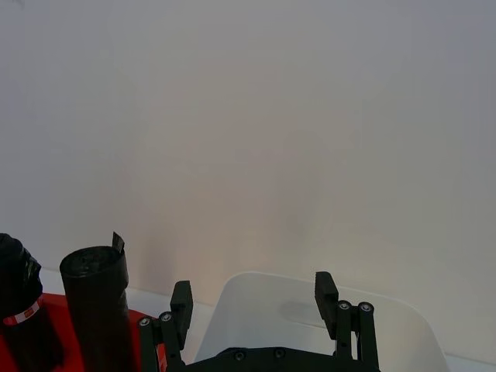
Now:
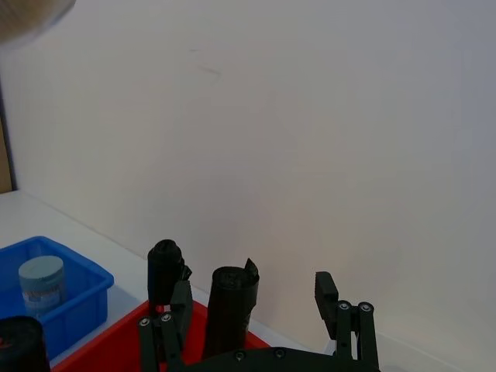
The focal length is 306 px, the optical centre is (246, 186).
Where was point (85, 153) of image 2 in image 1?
out of view
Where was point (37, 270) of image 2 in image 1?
out of view
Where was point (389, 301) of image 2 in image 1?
[278, 239]
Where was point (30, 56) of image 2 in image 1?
out of view
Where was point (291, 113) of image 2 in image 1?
[130, 48]
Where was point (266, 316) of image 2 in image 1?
[164, 286]
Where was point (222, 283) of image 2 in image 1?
[72, 271]
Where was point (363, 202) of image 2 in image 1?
[233, 143]
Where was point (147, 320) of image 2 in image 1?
on the gripper
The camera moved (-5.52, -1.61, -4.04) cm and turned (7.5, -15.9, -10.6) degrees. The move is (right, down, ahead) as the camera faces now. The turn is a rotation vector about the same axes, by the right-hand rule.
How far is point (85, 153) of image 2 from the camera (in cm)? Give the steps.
In image 1: out of view, so can't triangulate
Depth ~ 58.7 cm
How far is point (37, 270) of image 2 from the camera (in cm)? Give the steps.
In image 1: out of view, so can't triangulate
Depth ~ 39.0 cm
